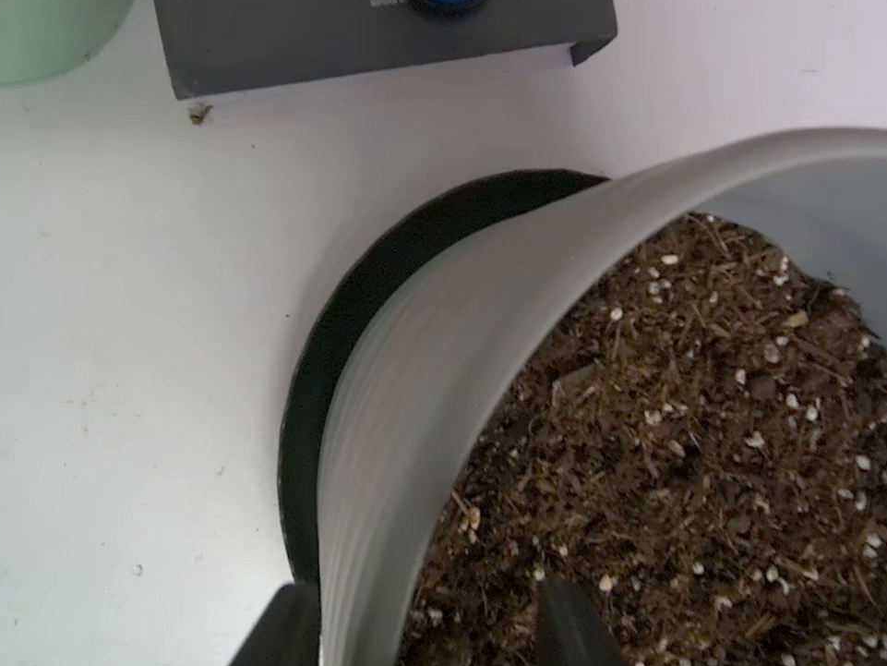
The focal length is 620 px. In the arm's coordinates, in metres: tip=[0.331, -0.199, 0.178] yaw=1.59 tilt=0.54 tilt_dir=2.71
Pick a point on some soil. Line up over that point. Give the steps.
Soil: at (704, 466)
Spot straight below the gripper: (330, 393)
Offset right in the image ≈ 0.099 m
Offset up in the image ≈ -0.006 m
Image right, in the arm's axes = (cos(yaw), sin(yaw)) = (cos(1.59), sin(1.59)) = (-0.019, 1.000)
Image up, in the arm's axes = (-sin(yaw), cos(yaw)) = (-1.000, -0.019)
Move = offset right × image right + offset up × image up = 0.099 × (-0.019, 1.000) + (-0.006) × (-1.000, -0.019) = (0.004, 0.099) m
Target = tip + move = (0.331, -0.199) + (0.004, 0.099) = (0.335, -0.100) m
Distance to move = √(0.004² + 0.099²) = 0.099 m
Already lined up (within 0.02 m)? 0.099 ≥ 0.02, so no
